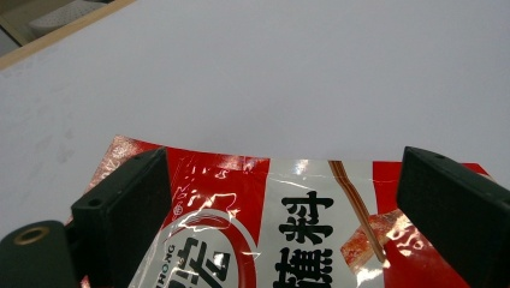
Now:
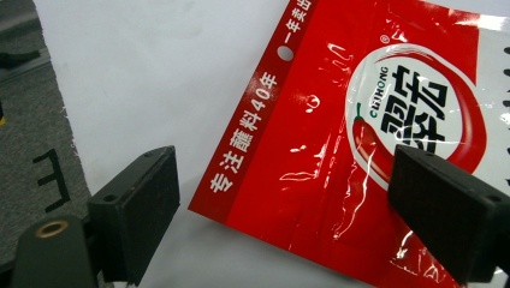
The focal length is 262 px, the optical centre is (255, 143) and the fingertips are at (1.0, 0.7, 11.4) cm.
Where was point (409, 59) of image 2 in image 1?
[200, 227]
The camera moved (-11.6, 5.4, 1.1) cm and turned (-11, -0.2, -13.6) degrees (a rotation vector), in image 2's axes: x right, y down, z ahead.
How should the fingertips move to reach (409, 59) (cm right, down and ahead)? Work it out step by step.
Match in image 1: (200, 227)
Lens distortion: small
Corrected for the turn = (200, 227) rotated by (11, 0.2, 13.6) degrees = (191, 160)
Disparity in x = 191 - 409 = -218 px
Pixels from centre = 191 - 255 = -64 px
Depth = (focal length * move right - pixels from centre * move ahead) / disparity = (262 * (-11.6) - (-64) * 1.1) / (-218) = (-3039.2 - (-70.4)) / (-218) = -2968.8 / (-218) = 13.6 cm
Right of the camera ~ 8.1 cm
Down from the camera ~ -4.5 cm
Offset = (right, down, depth) - fingertips = (8.1, -4.5, 13.6) - (1.0, 0.7, 11.4) = (7.1, -5.2, 2.2) cm
Between the fingers? no
